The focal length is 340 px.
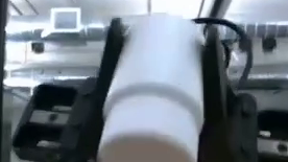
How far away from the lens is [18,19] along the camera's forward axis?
4000 millimetres

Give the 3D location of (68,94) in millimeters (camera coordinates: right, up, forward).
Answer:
(-51, -9, 226)

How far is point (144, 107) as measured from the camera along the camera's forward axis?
135 mm

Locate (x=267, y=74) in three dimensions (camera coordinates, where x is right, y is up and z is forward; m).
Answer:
(1.650, 0.069, 4.631)

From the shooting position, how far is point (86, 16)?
406.0 centimetres

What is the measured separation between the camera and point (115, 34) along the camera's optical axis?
0.16 m

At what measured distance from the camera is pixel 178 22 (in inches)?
6.58

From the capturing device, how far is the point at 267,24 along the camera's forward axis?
13.113 ft

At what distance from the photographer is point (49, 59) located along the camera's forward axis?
4640 millimetres

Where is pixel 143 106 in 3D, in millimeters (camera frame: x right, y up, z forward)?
(0, -10, 135)

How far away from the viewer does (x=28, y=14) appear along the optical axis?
4.02 metres

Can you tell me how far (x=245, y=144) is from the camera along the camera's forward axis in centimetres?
18.3
